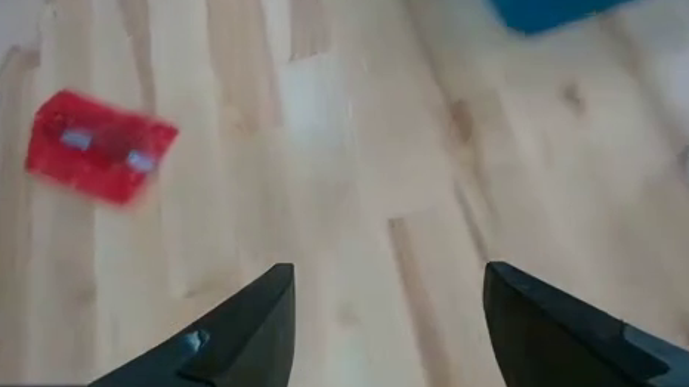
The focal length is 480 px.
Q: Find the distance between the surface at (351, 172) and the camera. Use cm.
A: 29
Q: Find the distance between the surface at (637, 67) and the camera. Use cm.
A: 28
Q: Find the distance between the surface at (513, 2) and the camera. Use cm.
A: 28
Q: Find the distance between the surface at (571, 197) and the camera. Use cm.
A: 26
